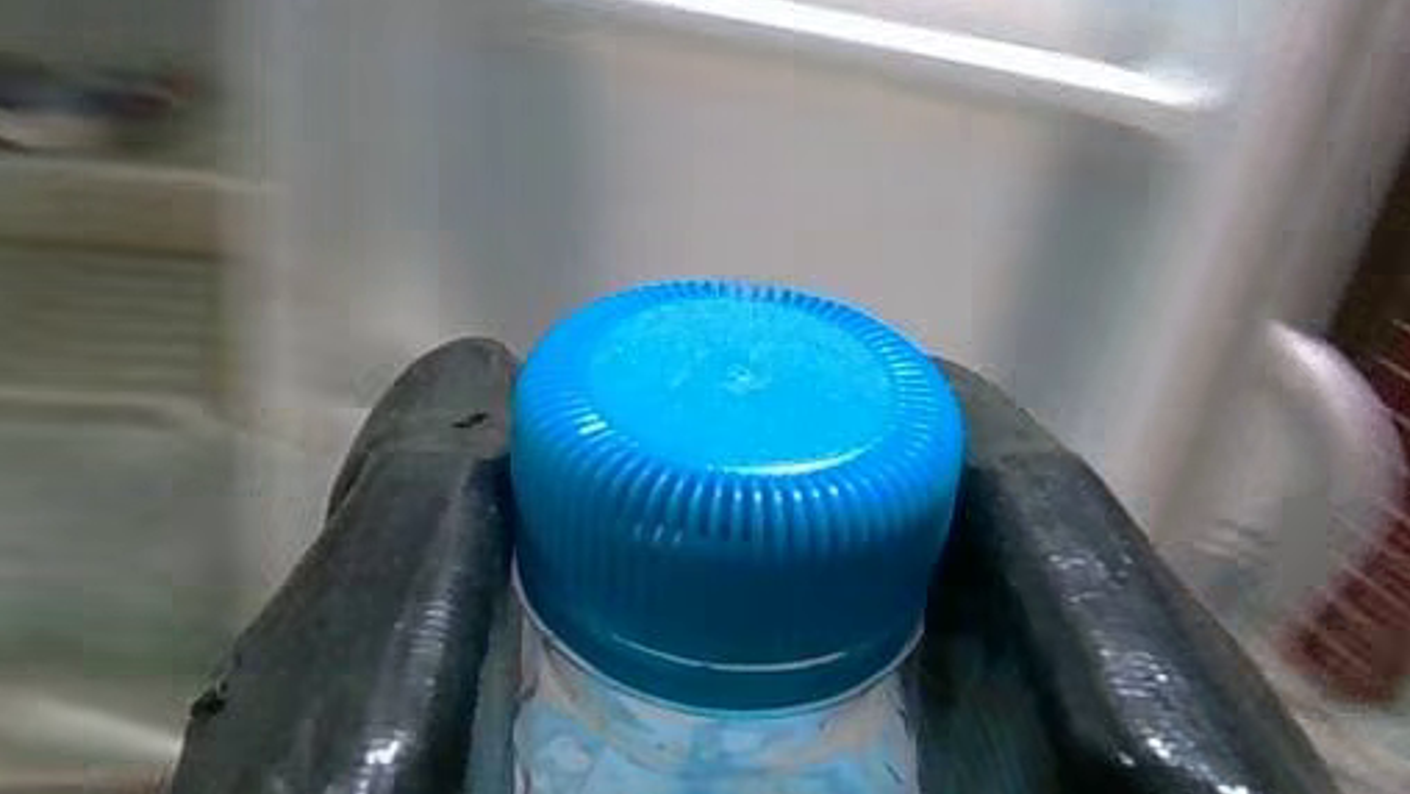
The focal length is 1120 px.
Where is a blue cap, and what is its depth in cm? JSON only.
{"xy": [734, 451], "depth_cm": 6.8}
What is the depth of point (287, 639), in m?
0.061
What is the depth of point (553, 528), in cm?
7.0
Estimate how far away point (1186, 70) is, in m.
0.327
